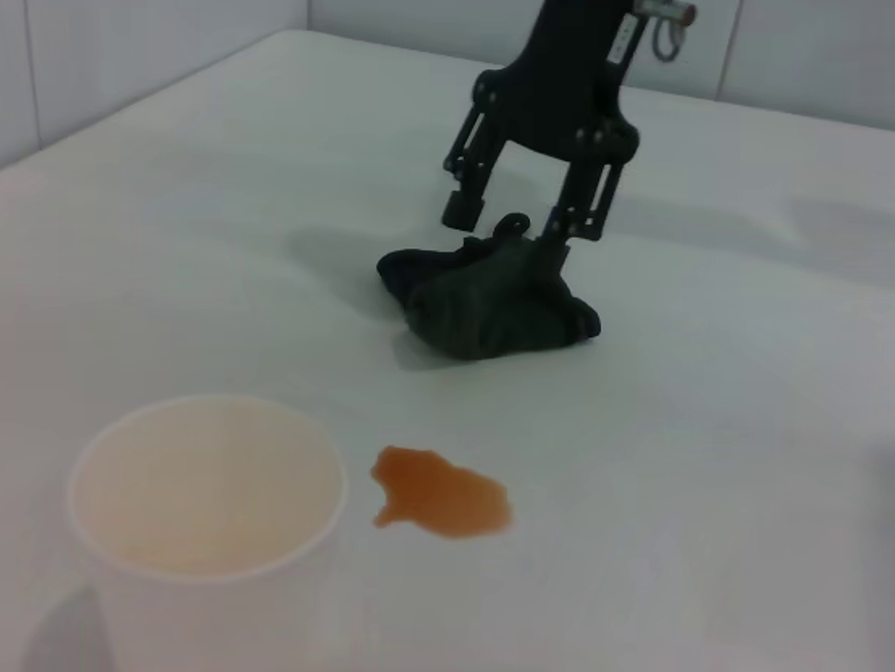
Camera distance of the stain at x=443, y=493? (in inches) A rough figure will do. 15
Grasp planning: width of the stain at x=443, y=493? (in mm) 51
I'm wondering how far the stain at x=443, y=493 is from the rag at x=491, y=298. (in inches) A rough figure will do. 5
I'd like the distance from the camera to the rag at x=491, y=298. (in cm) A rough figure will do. 48
